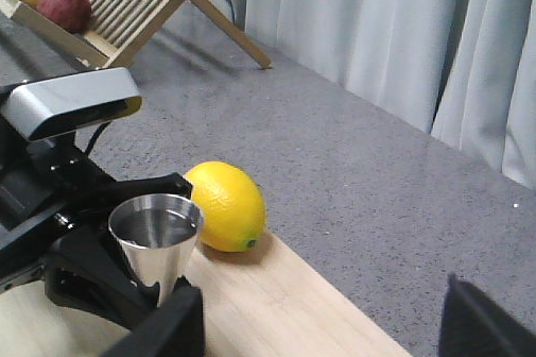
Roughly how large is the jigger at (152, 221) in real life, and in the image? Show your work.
Actual span ≈ 4.6 cm
Edge pixels: (134, 197), (185, 265)
Apparent span = √((185 - 134)² + (265 - 197)²) = 85 px
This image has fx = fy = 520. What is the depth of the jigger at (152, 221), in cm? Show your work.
Depth = focal length × actual span / apparent span = 520 × 4.6 / 85 = 28.1 cm
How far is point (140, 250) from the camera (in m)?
0.26
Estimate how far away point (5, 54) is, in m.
0.80
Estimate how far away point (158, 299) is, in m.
0.29
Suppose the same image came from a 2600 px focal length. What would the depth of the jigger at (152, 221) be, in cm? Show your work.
Depth = focal length × actual span / apparent span = 2600 × 4.6 / 85 = 140.7 cm
